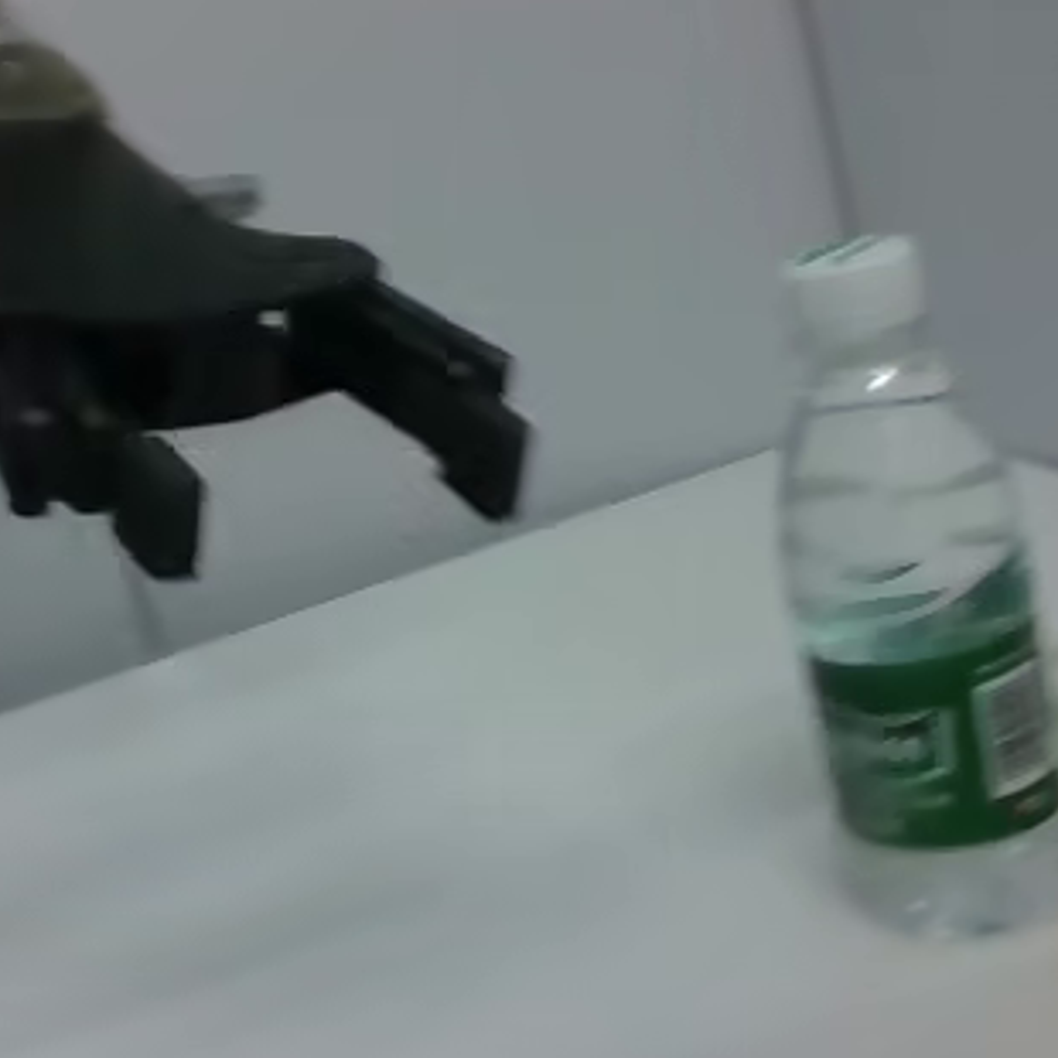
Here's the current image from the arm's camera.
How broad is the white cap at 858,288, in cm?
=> About 3.0 centimetres across.
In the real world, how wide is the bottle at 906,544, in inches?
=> The bottle at 906,544: about 2.3 inches.
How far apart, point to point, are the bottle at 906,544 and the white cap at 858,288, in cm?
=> roughly 6.3 centimetres
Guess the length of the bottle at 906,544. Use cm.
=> 18.2 centimetres, roughly.
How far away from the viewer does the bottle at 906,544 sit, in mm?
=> Its depth is about 498 millimetres.
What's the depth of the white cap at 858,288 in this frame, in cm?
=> It's roughly 48.6 centimetres from the lens.
